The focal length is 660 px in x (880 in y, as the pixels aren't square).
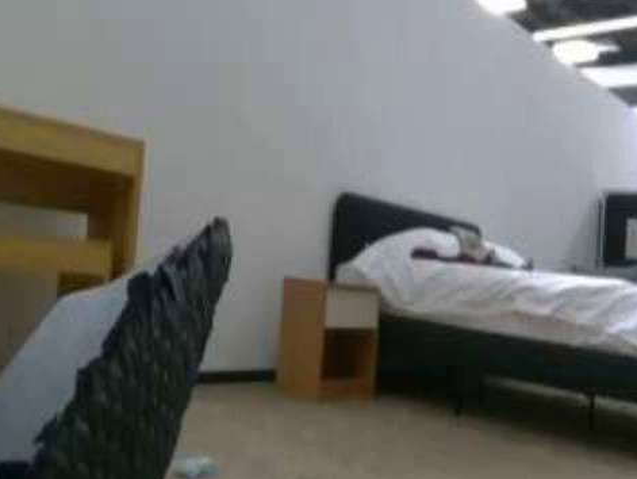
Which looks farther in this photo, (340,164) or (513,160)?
(513,160)

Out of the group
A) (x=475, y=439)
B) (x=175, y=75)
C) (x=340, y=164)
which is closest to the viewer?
(x=475, y=439)

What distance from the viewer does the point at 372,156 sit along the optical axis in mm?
3968

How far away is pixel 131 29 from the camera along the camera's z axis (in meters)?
3.028

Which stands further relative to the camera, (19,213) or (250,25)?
(250,25)

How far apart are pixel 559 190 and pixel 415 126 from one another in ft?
6.100

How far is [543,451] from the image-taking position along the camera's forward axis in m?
2.472

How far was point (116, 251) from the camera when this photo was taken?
257.3 cm

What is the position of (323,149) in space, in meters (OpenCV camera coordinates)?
(0.050, -0.378, 3.726)

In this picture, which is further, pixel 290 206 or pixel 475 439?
pixel 290 206

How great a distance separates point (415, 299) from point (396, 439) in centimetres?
82.5

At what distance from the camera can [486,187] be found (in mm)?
4720

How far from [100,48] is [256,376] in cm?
134.8

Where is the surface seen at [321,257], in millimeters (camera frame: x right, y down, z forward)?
(35, 73, 3717)

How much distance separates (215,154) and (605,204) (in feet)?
13.114

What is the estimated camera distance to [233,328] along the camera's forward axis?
3.357m

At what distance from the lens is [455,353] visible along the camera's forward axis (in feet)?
10.035

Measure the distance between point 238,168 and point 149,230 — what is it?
20.06 inches

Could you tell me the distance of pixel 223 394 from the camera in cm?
308.5

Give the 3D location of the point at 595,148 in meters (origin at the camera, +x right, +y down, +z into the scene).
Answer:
(2.611, -0.655, 5.841)

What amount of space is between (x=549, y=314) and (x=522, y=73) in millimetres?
2742

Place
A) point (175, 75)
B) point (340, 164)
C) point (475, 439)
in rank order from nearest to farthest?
point (475, 439) < point (175, 75) < point (340, 164)

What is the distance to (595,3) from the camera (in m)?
7.947
